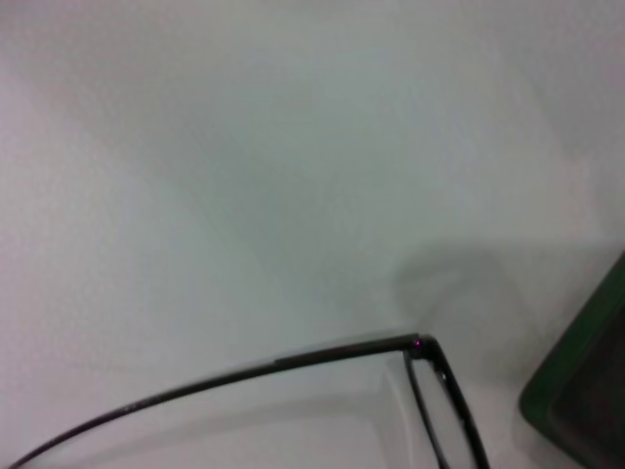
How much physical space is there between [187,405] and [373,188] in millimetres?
99

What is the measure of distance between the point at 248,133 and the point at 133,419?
0.105 m

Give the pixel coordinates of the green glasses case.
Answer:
(586, 402)

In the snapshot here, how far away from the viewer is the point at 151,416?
202mm

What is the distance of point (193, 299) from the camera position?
203mm

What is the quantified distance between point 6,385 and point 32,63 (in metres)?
0.105

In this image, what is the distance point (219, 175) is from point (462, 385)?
0.116 m

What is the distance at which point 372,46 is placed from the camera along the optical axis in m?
0.208

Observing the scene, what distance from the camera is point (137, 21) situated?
196 mm

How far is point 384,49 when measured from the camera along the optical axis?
0.209 m

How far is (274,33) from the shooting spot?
203 millimetres

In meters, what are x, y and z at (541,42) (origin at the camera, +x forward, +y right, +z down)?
(0.219, 0.081, -0.071)

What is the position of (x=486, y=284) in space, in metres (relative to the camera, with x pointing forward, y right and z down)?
(0.218, 0.062, 0.018)

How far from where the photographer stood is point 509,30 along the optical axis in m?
0.216

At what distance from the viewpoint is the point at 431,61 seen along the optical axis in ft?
0.696
